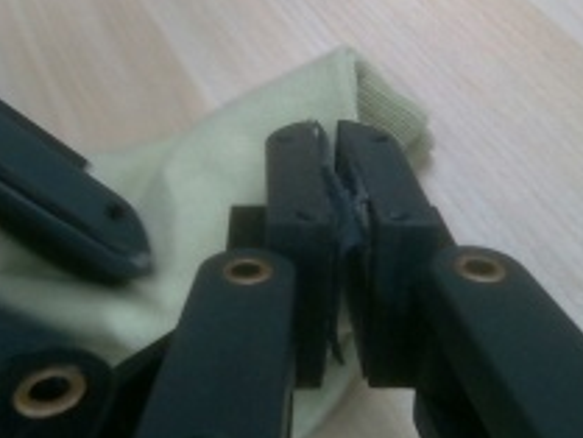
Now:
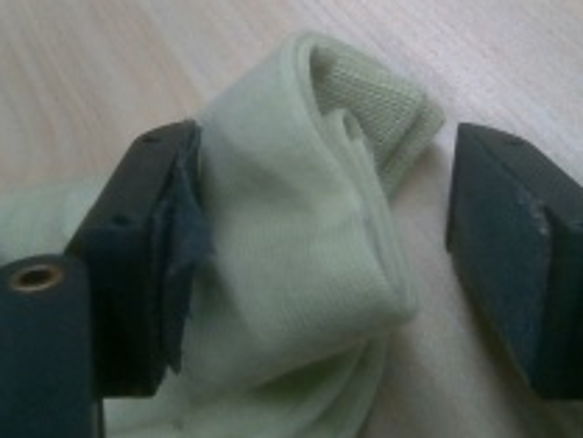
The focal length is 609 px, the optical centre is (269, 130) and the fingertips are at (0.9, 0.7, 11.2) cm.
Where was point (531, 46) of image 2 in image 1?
[498, 81]
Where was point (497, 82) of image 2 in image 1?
[467, 108]
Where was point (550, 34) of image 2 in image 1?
[514, 73]
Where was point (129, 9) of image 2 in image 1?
[140, 20]
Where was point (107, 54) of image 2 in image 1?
[116, 57]
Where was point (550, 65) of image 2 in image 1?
[513, 98]
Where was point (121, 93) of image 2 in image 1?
[128, 93]
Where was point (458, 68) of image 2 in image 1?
[435, 94]
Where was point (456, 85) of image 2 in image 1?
[432, 107]
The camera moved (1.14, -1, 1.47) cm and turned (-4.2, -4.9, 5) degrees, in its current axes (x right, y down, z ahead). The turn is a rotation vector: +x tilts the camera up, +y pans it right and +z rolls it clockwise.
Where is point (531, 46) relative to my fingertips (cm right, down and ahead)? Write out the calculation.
In image 1: (498, 81)
Lens distortion: small
With the camera's turn undone = (498, 81) rotated by (4.2, 4.9, -5) degrees = (555, 10)
Disparity in y = 10 − 46 = -36 px
Pixels from centre = 10 − 130 = -120 px
Depth = (focal length × move down − pixels from centre × move ahead) / disparity = (609 × (-1) − (-120) × 1.47) / (-36) = (-609 − (-176.4)) / (-36) = -432.6 / (-36) = 12.0 cm
Right of the camera = (x − centre x) × depth / focal length = (531 − 269) × 12.0 / 609 = 5.2 cm
Down from the camera = (y − centre y) × depth / focal length = (46 − 130) × 12.0 / 609 = -1.7 cm
From the fingertips = (right, down, depth) − fingertips = (5.2, -1.7, 12.0) − (0.9, 0.7, 11.2) = (4.3, -2.4, 0.8) cm
Between the fingers? no
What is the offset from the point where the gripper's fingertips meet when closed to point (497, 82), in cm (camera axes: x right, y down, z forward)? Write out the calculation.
In image 1: (467, 108)
Lens distortion: small
With the camera's turn undone = (467, 108) rotated by (4.2, 4.9, -5) degrees = (523, 41)
Disparity in y = 41 − 82 = -41 px
Pixels from centre = 41 − 130 = -89 px
Depth = (focal length × move down − pixels from centre × move ahead) / disparity = (609 × (-1) − (-89) × 1.47) / (-41) = (-609 − (-130.83)) / (-41) = -478.17 / (-41) = 11.7 cm
Right of the camera = (x − centre x) × depth / focal length = (497 − 269) × 11.7 / 609 = 4.4 cm
Down from the camera = (y − centre y) × depth / focal length = (82 − 130) × 11.7 / 609 = -0.9 cm
From the fingertips = (right, down, depth) − fingertips = (4.4, -0.9, 11.7) − (0.9, 0.7, 11.2) = (3.5, -1.6, 0.5) cm
Between the fingers? maybe
